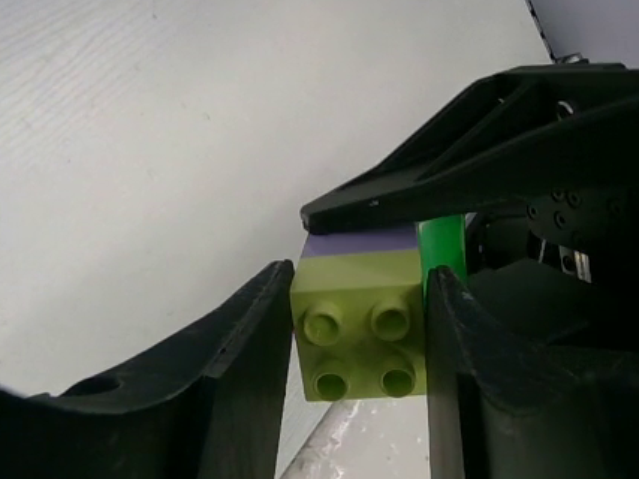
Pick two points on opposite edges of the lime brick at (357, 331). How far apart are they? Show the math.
Actual size ≈ 3.4 cm
Opposite edges: (354, 253), (361, 396)
Size in pixels = √((361 − 354)² + (396 − 253)²) = 143 px
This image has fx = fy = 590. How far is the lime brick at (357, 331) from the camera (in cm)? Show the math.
Depth = focal length × actual size ÷ size in pixels = 590 × 3.4 ÷ 143 = 14.0 cm
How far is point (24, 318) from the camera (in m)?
0.30
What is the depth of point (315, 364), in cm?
13.7
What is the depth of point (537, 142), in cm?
13.8
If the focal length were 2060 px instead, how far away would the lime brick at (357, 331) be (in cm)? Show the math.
Depth = focal length × actual size ÷ size in pixels = 2060 × 3.4 ÷ 143 = 49.0 cm
